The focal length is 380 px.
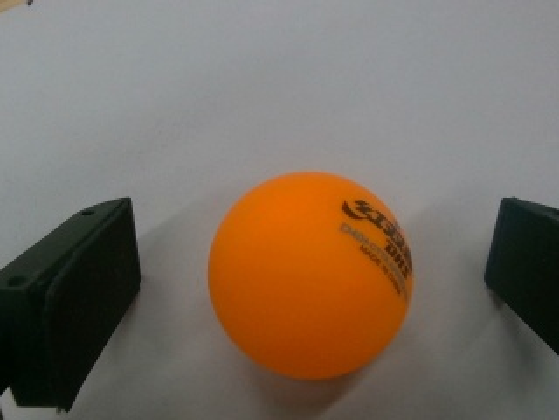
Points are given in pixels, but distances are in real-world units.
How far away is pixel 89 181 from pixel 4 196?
0.025 m

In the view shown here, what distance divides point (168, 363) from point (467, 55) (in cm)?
13.3

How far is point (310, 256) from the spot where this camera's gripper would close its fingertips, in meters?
0.052

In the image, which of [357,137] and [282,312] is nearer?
[282,312]

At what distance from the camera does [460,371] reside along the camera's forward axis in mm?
88

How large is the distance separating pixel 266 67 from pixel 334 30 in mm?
30

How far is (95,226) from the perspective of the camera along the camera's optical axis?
0.237 ft

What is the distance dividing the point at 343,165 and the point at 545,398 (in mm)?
73

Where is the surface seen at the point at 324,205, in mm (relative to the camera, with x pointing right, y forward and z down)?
(7, 63, -1)

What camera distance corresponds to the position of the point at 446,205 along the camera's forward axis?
0.106 meters

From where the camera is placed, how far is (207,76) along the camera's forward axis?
12.5cm

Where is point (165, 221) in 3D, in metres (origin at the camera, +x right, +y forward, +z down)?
(-0.031, 0.103, 0.003)

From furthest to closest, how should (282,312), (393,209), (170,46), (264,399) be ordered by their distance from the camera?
(170,46) → (393,209) → (264,399) → (282,312)

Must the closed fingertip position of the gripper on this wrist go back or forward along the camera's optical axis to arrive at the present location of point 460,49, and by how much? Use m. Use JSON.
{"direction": "forward", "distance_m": 0.018}

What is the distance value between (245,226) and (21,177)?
0.083 m

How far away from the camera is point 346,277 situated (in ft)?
0.199

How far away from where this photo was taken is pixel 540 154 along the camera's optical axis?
11.3 cm

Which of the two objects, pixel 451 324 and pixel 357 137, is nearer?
pixel 451 324

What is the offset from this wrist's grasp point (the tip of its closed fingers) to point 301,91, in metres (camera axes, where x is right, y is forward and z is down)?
(-0.001, 0.010, -0.045)

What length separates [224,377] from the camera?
0.087 m

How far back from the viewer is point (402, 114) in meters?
0.119

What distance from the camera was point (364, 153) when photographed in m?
0.113

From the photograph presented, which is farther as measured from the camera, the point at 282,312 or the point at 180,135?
the point at 180,135

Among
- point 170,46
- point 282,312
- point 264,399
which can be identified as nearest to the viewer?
point 282,312

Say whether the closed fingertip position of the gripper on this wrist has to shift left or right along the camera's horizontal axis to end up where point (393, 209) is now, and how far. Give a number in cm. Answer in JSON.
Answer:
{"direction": "right", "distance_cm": 2.3}

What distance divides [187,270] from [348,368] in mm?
48

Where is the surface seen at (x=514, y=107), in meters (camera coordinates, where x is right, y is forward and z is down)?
(0.074, 0.120, -0.032)
